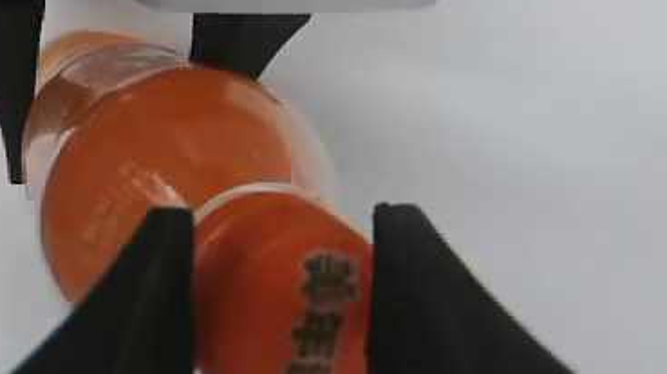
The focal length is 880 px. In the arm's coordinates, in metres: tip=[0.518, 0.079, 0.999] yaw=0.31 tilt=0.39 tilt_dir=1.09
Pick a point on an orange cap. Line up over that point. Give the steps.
Orange cap: at (295, 324)
Going straight down, the gripper lands at: (286, 280)
Offset right in the picture ~ -0.002 m
Offset up in the picture ~ -0.003 m
Picture right, in the arm's axes = (cos(yaw), sin(yaw)) = (cos(0.31), sin(0.31)) = (0.952, 0.305)
Picture up, in the arm's axes = (-sin(yaw), cos(yaw)) = (-0.305, 0.952)
Move = offset right * picture right + offset up * picture up = -0.002 * (0.952, 0.305) + (-0.003) * (-0.305, 0.952) = (-0.001, -0.003) m
Goal = tip + move = (0.518, 0.079) + (-0.001, -0.003) = (0.517, 0.076) m
Distance to move = sqrt((-0.001)**2 + (-0.003)**2) = 0.003 m
Lined up before the move (within 0.02 m)? 0.003 < 0.02, so yes
